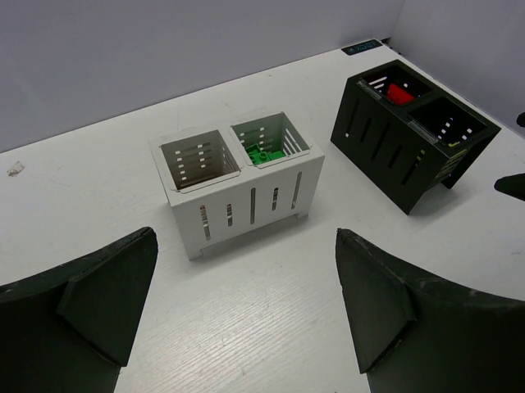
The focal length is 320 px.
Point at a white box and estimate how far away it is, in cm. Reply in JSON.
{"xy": [223, 196], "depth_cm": 36.2}
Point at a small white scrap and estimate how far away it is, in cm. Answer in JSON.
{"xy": [17, 168], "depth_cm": 52.3}
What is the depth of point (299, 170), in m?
0.386
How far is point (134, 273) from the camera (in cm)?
12.4
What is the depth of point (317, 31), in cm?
69.8
